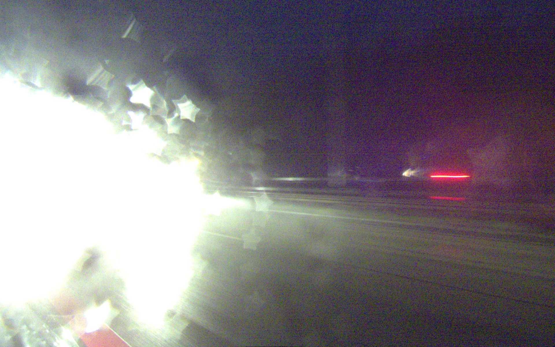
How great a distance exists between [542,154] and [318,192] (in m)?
45.9

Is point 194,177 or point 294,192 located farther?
point 194,177

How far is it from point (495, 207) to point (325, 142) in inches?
1814

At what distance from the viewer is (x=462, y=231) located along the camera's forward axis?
7.68 m

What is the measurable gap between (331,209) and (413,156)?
116 feet

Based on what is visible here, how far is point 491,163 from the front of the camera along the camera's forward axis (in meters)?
40.6

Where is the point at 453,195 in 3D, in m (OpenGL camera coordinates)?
(5.33, -0.65, -8.53)

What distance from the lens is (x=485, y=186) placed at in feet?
31.1

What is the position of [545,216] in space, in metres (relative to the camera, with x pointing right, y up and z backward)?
(6.88, -1.08, -7.28)

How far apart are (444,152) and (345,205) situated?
3743cm

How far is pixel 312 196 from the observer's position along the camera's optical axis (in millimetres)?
11491

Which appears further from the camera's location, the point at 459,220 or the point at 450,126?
the point at 450,126

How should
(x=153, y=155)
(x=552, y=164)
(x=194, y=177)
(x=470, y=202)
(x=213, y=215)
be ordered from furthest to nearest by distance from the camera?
1. (x=153, y=155)
2. (x=552, y=164)
3. (x=194, y=177)
4. (x=213, y=215)
5. (x=470, y=202)

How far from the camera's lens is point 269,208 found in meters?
12.5

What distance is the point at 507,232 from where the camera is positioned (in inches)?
275

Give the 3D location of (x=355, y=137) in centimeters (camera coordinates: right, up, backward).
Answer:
(1361, 560, -4738)

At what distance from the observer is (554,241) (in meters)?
6.54

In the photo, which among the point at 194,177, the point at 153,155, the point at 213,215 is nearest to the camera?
the point at 213,215

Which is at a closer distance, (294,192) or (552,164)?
(294,192)

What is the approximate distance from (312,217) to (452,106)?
37293mm

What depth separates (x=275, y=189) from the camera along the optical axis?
13.2 meters

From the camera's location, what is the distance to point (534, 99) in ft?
156

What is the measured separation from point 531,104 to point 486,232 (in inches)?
2234
